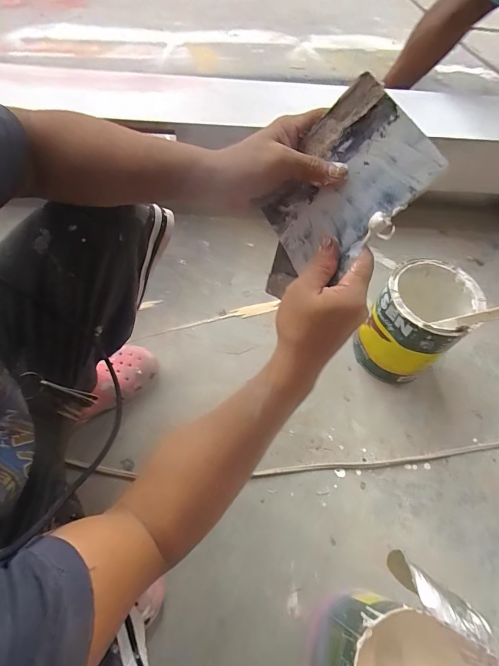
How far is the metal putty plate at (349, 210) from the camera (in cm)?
30.2
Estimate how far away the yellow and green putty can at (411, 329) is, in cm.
71.1
